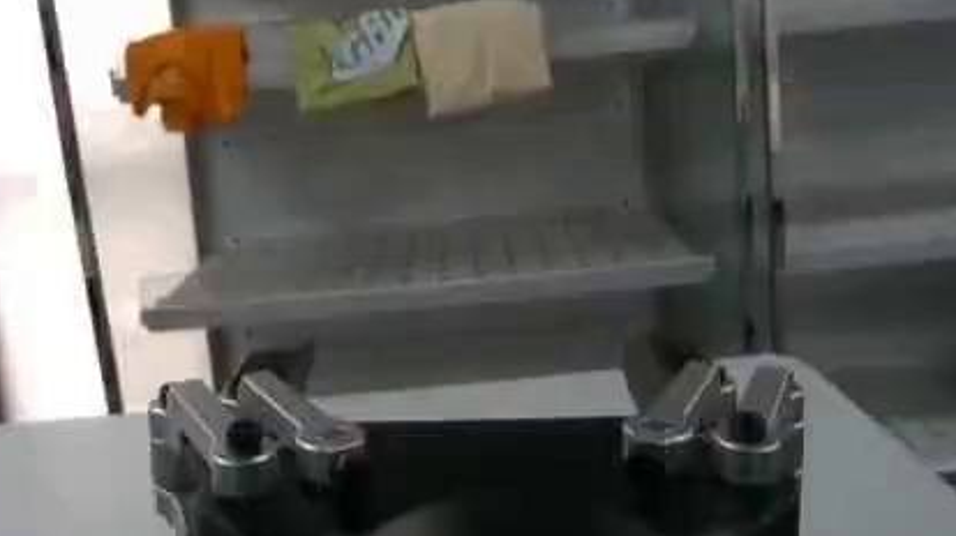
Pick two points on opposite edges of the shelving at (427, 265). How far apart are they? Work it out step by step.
Actual size ≈ 90.3 cm
Edges: (148, 291), (682, 243)
Size in the image = sqrt((682 - 148)^2 + (291 - 243)^2) = 536 px
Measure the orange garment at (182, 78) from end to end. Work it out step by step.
Actual size ≈ 18.2 cm
Edges: (128, 78), (245, 78)
Size in the image = 245 - 128 = 117 px
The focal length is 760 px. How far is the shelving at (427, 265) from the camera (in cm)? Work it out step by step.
Distance from the camera = focal length * actual size / size in the image = 760 * 90.3 / 536 = 128.0 cm
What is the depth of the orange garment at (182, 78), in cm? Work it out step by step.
Distance from the camera = focal length * actual size / size in the image = 760 * 18.2 / 117 = 118.2 cm
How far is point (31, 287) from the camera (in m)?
1.848
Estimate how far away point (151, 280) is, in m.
1.302
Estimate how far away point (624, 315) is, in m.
1.531
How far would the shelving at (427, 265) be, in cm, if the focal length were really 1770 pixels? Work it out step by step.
Distance from the camera = focal length * actual size / size in the image = 1770 * 90.3 / 536 = 298.2 cm
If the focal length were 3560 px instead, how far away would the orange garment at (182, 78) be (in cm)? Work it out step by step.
Distance from the camera = focal length * actual size / size in the image = 3560 * 18.2 / 117 = 553.8 cm
